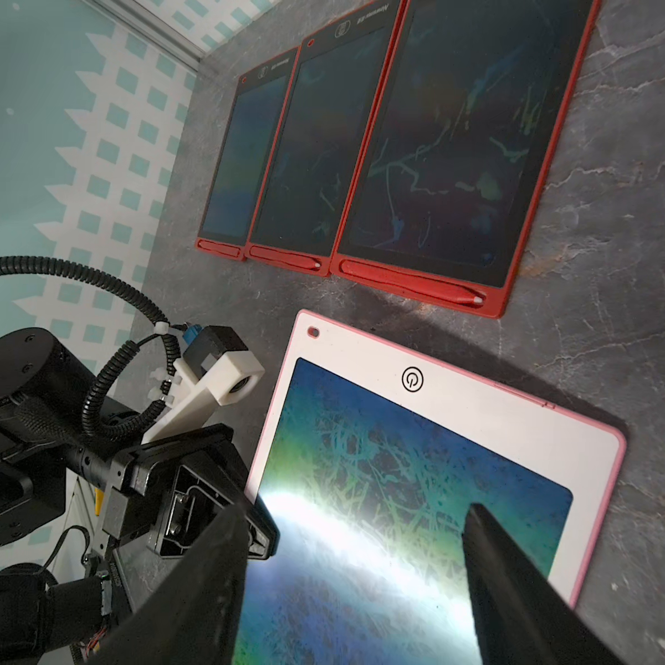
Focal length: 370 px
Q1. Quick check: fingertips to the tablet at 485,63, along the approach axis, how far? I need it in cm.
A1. The forward distance from the fingertips along the tool axis to the tablet at 485,63 is 20.9 centimetres.

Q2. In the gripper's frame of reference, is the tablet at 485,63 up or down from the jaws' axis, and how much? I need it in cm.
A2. The TCP, moving up or down in the tool frame to center on the tablet at 485,63, needs to go 11.9 centimetres up.

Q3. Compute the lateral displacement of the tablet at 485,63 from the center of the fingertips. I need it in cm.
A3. With respect to the gripper tips, the lateral displacement of the tablet at 485,63 is 7.7 centimetres right.

